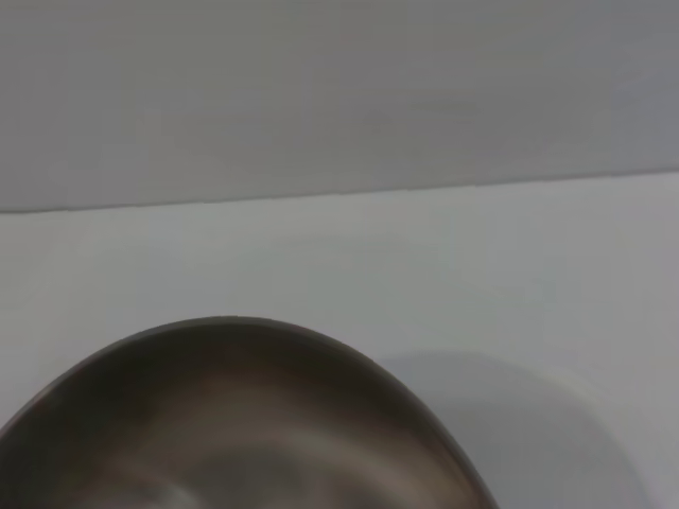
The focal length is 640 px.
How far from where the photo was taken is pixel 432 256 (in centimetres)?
39.4

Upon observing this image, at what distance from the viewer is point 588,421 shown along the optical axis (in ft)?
1.01

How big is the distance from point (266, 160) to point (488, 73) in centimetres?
15.9

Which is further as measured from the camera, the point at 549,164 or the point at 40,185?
the point at 40,185

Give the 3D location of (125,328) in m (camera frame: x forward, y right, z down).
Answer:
(0.442, -0.151, 0.049)

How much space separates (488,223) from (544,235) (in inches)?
1.38

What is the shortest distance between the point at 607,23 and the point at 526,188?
4.68 inches

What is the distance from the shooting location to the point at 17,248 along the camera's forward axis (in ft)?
1.72

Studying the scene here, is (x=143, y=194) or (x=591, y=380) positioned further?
(x=143, y=194)

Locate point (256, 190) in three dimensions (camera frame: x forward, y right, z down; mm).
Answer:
(462, -65, -47)

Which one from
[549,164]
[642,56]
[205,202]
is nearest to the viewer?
[642,56]

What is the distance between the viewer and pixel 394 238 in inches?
16.24

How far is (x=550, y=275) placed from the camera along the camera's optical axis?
36.1cm

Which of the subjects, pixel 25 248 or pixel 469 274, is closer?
pixel 469 274

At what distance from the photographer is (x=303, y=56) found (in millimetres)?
348

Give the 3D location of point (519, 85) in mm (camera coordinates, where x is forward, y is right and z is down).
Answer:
(343, 92, -91)

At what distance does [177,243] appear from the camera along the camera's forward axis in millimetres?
476

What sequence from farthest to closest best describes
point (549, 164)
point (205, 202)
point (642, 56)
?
point (205, 202), point (549, 164), point (642, 56)

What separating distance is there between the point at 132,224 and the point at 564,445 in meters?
0.35

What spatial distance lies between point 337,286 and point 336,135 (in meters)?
0.10

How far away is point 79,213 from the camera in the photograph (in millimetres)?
528

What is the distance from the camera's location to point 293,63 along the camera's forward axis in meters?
0.35

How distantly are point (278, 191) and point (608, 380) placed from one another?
25.1cm
